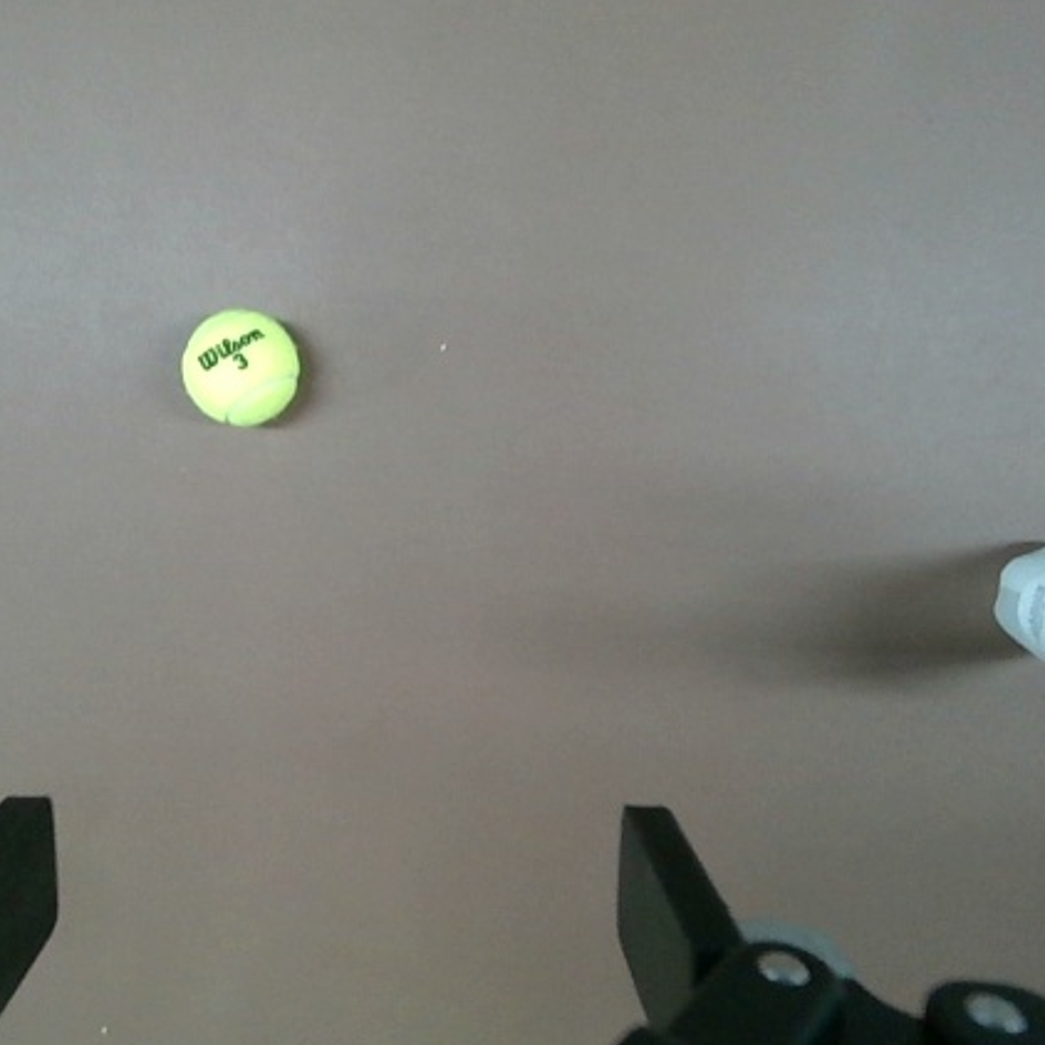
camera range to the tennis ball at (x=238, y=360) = 547 millimetres
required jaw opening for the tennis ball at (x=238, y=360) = 66 millimetres
